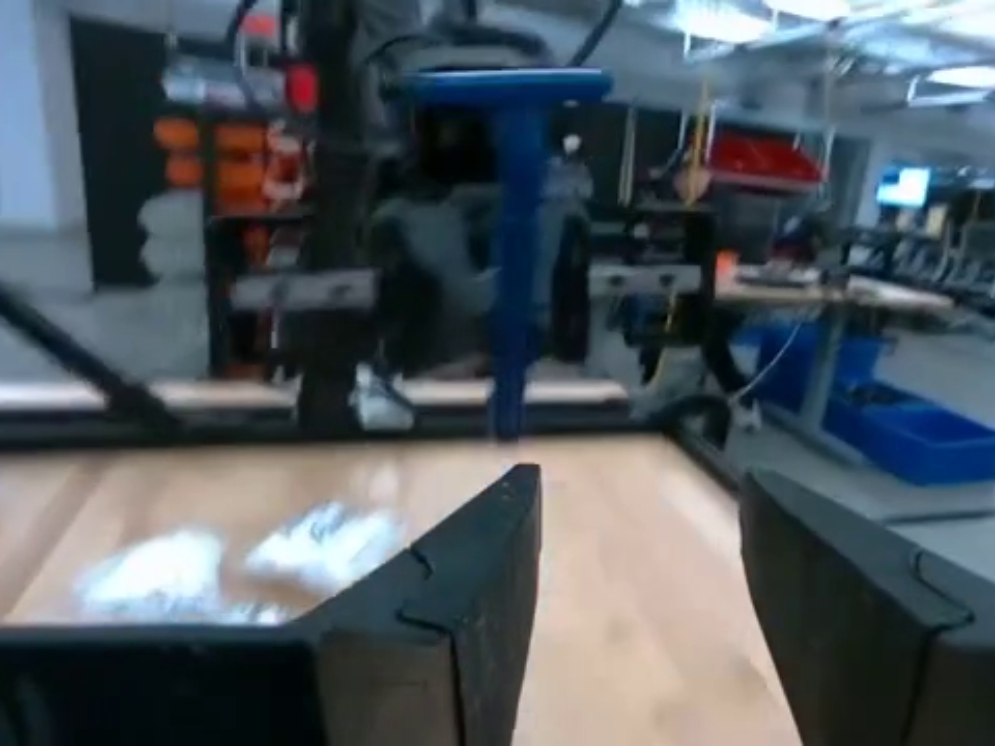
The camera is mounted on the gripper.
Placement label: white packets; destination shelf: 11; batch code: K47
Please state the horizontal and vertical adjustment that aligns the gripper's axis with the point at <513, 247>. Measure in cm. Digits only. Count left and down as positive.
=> [2.5, -2.7]
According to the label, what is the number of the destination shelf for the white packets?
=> Shelf 11
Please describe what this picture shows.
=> A blurry wrist-camera view shows two dark gripper fingers above a light wooden tabletop with crumpled white items on it, with a blue T-shaped object, robotic equipment, blue bins and another table in a workshop-like room beyond.
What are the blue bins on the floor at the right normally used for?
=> Storing or carrying items
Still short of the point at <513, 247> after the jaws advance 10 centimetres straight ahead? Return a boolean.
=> False
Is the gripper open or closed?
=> The gripper is open.
